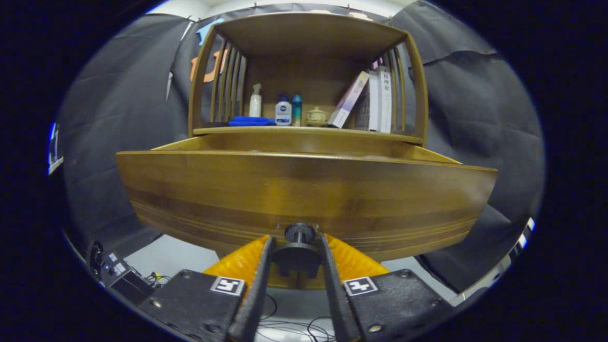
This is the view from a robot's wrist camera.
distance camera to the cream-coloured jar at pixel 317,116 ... 56.3 centimetres
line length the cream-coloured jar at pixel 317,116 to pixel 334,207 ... 49.6 centimetres
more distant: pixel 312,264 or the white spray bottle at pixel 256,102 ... the white spray bottle at pixel 256,102
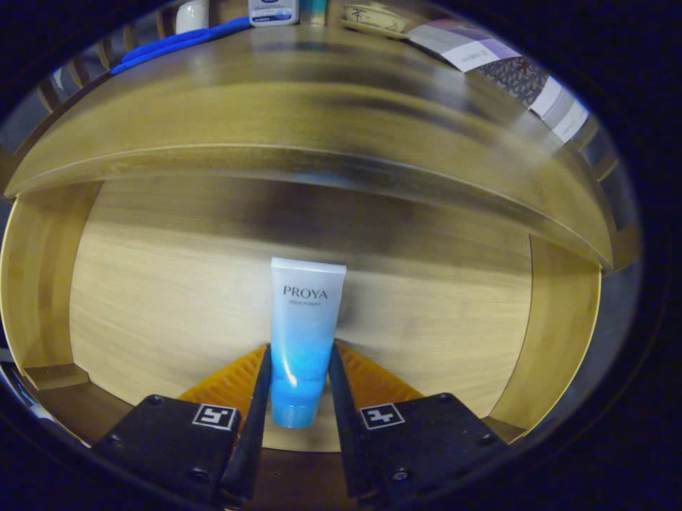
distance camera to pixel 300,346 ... 11.6 centimetres
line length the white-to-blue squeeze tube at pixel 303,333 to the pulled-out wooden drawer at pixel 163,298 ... 10.5 centimetres
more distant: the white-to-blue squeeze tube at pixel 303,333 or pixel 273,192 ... pixel 273,192
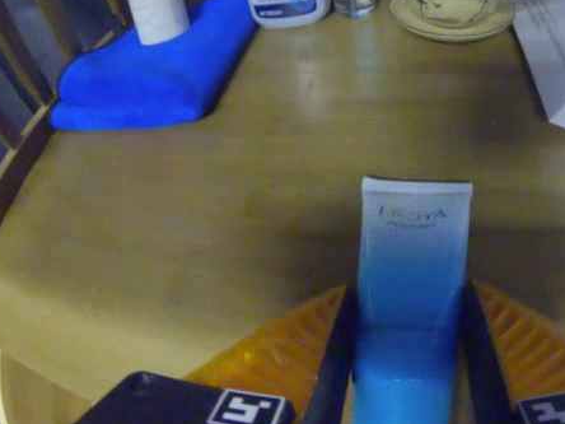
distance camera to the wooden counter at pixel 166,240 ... 19.9 centimetres
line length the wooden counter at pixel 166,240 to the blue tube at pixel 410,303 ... 12.3 centimetres
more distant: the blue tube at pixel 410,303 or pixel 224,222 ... pixel 224,222
